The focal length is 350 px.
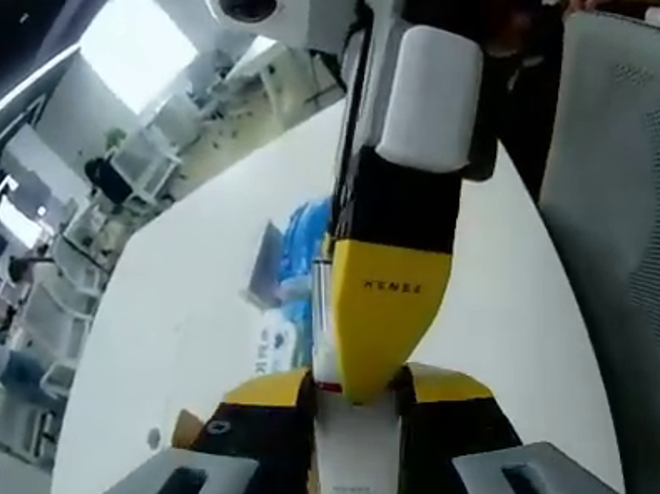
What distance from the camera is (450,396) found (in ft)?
0.291

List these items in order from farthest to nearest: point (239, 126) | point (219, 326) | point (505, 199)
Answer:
point (239, 126) > point (219, 326) > point (505, 199)

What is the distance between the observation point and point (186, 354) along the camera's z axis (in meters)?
0.543

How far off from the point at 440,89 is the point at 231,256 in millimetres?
600

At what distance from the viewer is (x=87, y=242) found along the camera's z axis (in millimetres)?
3665

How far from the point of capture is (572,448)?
0.192 meters

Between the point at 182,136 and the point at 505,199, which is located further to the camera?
the point at 182,136

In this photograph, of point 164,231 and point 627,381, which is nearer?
point 627,381

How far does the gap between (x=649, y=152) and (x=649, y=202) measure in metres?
0.033

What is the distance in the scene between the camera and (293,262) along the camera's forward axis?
42.2 centimetres

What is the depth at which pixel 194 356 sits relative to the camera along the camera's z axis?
0.527m

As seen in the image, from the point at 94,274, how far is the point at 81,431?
2418 mm

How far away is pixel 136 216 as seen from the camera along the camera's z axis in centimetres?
309.0

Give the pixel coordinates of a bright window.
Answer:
(141, 42)

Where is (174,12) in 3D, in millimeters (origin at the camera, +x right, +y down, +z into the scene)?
(-2343, -3356, 4000)

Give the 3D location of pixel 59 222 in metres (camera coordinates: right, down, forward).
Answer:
(-2.993, -0.191, 3.078)

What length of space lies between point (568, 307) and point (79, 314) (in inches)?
106.90

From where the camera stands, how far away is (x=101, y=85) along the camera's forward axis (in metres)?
4.515
